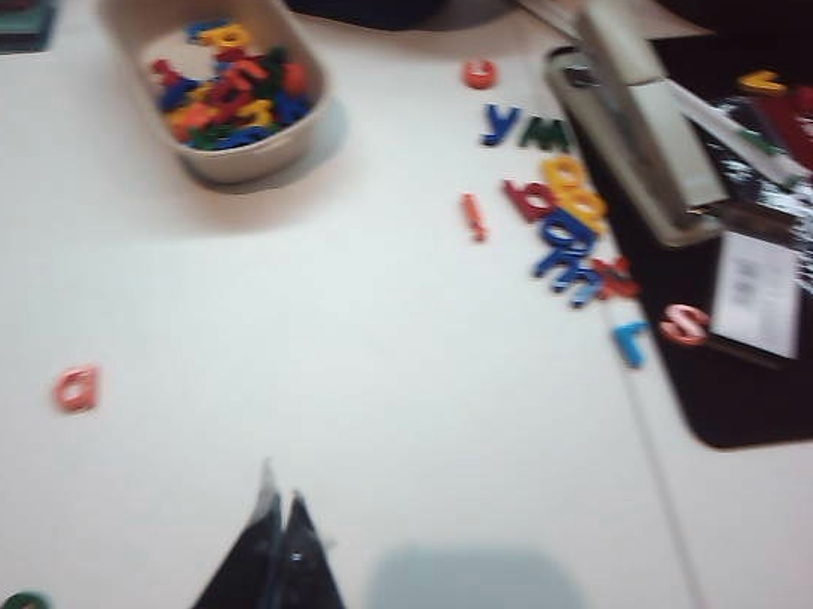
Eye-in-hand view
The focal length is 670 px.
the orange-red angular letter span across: 2.4 cm
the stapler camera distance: 39.6 cm
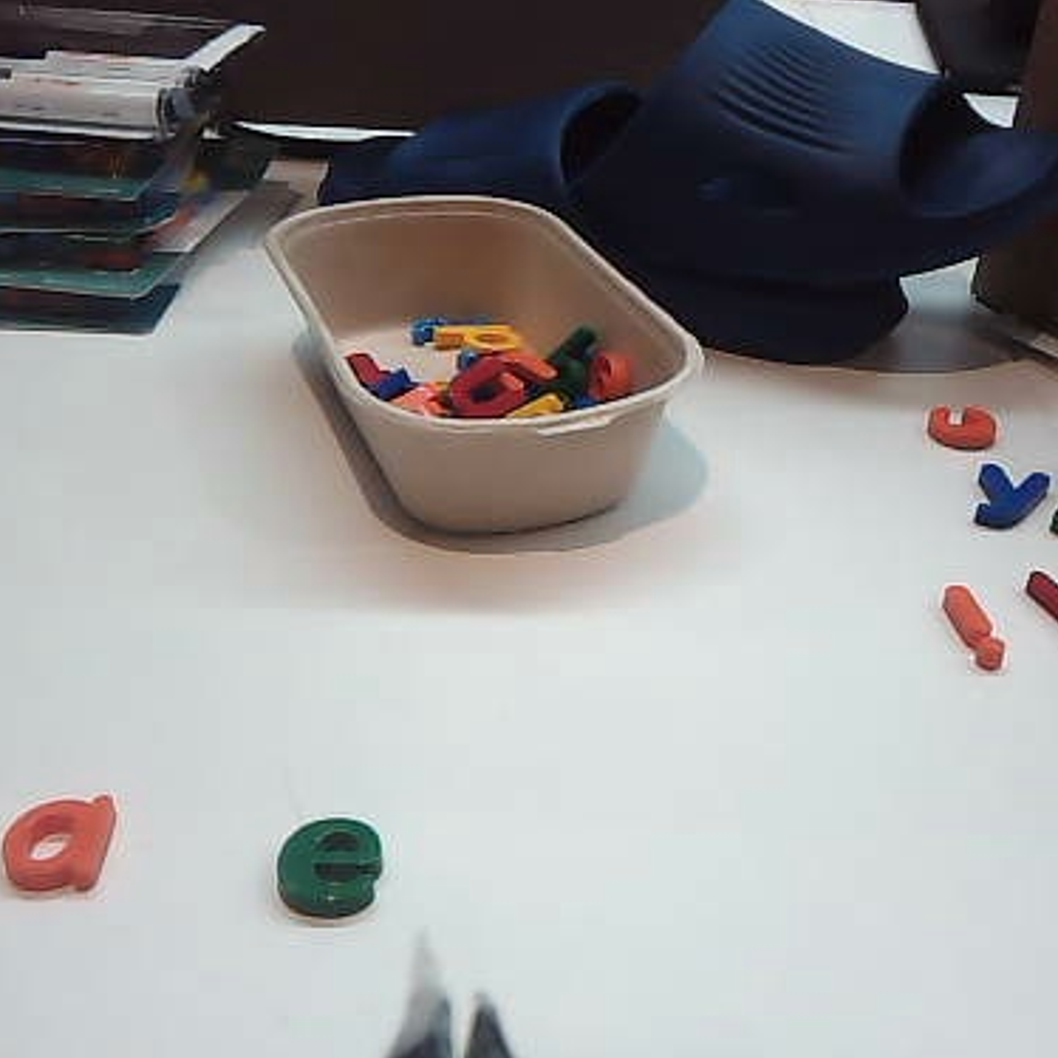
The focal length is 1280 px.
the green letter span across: 2.3 cm
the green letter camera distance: 27.9 cm
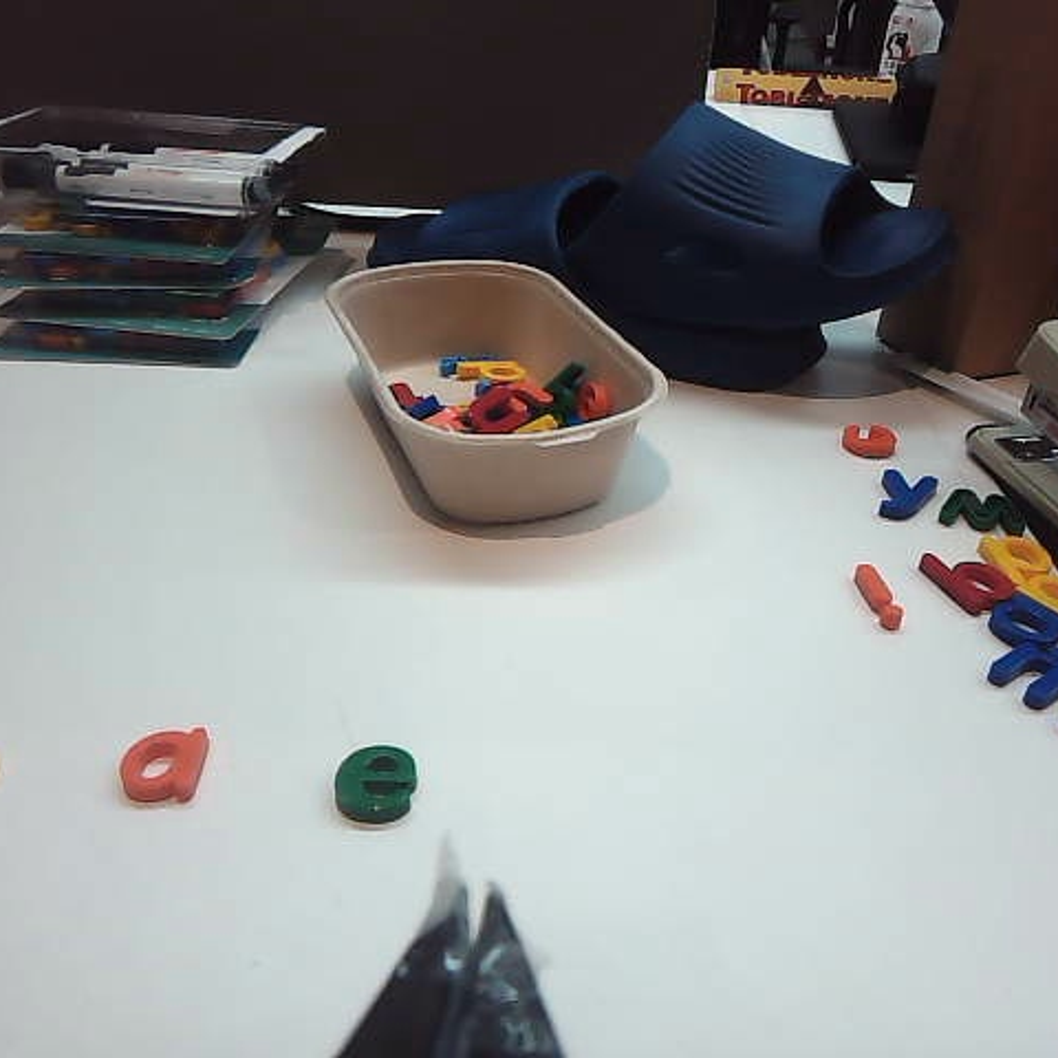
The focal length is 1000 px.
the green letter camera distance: 27.8 cm
